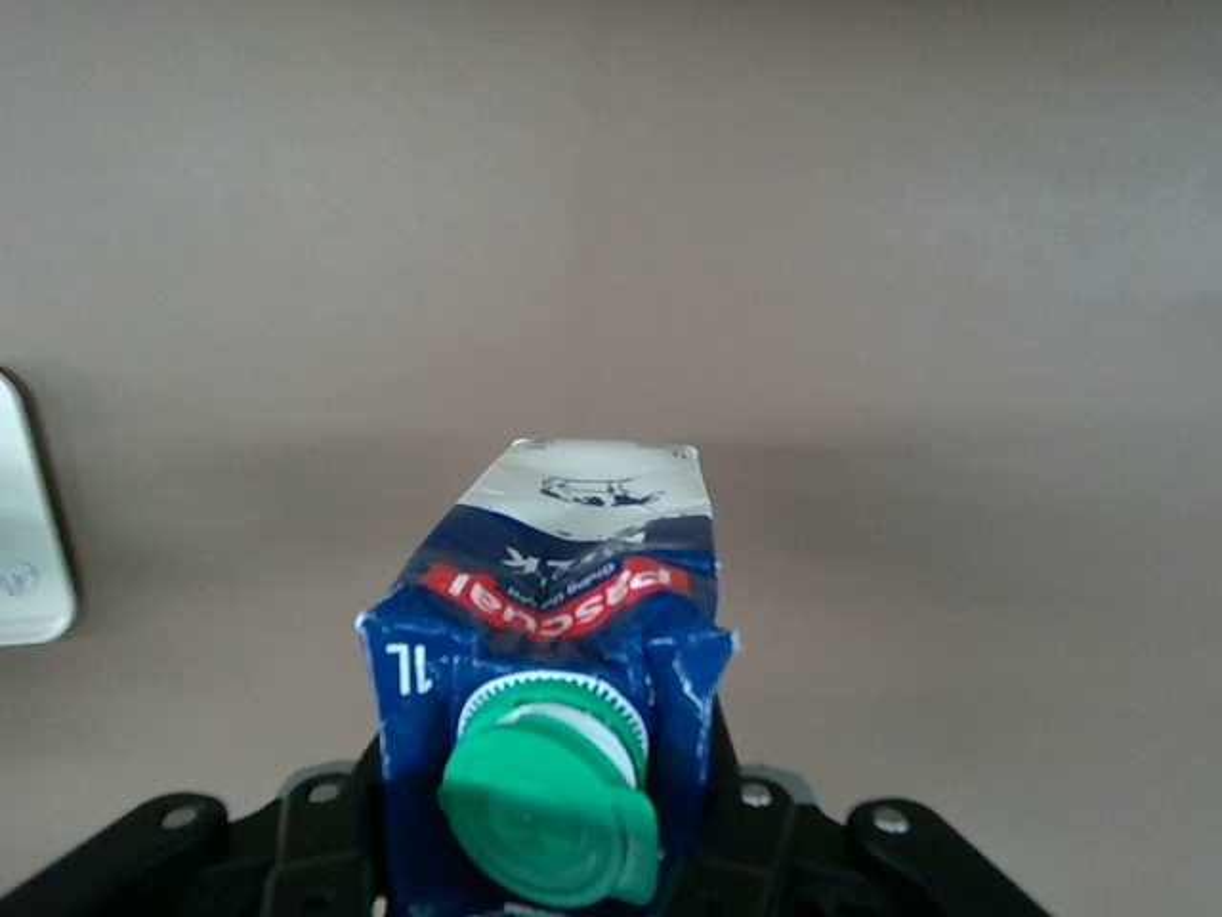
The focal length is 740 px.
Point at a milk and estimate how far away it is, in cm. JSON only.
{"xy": [554, 595], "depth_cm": 12.4}
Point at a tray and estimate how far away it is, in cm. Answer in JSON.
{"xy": [23, 535], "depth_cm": 55.6}
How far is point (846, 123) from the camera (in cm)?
49.3
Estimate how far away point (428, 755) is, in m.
0.112
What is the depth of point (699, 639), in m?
0.109
